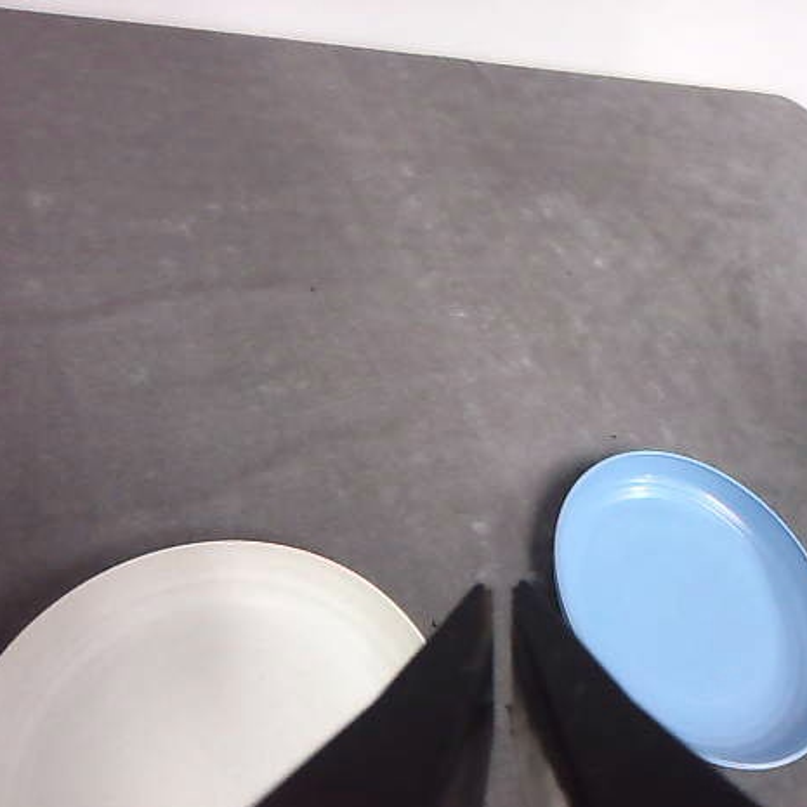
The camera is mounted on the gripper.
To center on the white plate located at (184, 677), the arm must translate left.
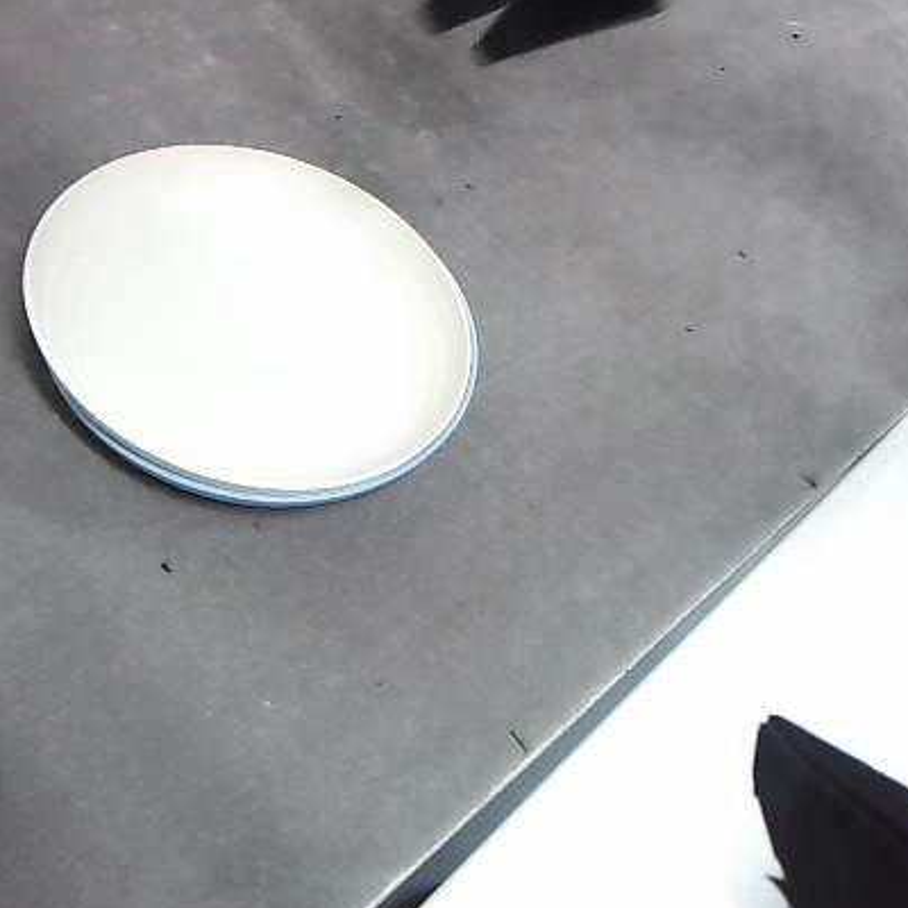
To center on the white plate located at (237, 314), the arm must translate left.
